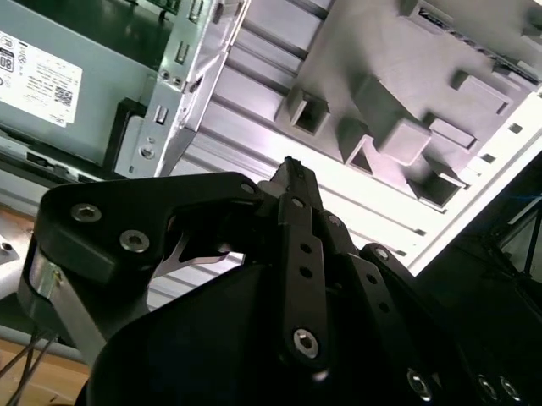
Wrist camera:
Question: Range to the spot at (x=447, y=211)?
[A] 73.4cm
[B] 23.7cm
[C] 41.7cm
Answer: [C]

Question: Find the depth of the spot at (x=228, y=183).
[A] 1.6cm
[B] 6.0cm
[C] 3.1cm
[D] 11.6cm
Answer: [D]

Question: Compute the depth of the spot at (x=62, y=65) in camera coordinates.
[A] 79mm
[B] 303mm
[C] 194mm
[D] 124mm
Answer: [C]

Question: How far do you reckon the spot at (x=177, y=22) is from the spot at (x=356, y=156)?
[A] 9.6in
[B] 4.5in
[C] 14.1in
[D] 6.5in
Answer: [A]

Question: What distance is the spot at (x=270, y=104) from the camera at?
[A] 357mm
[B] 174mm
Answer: [A]

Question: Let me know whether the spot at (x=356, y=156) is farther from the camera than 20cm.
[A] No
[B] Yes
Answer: [B]

